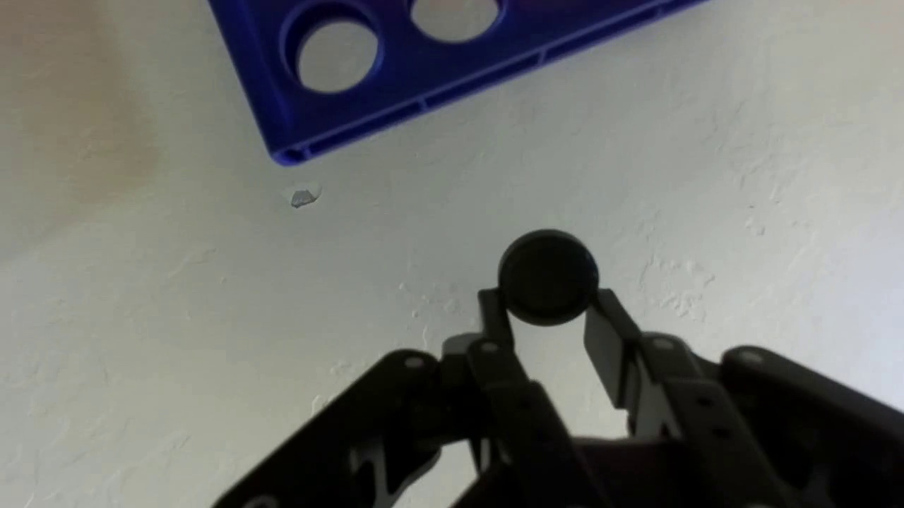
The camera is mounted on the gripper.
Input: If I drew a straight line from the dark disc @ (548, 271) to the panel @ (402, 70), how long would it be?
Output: 7.6 centimeters
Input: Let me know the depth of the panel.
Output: 13.7 centimeters
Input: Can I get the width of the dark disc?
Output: 3.2 centimeters
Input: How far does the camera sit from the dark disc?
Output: 16.7 centimeters
